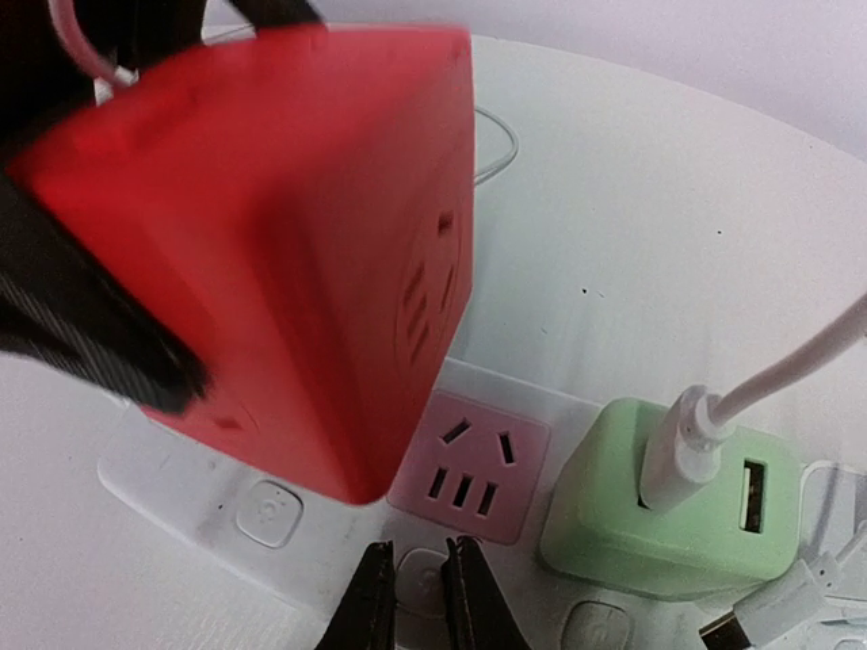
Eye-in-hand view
Question: Give the coordinates of the pink outlet relative to where the fingertips meet when the gripper is closed, in centimeters, camera axes x right, y down, z forward.
Answer: [1.3, -1.9, 1.7]

Question: Tell me the coordinates of the red cube-shaped plug in the camera's frame of reference, where the axes are x right, y down, z forward, in centimeters.
Answer: [-1.5, -0.9, 3.3]

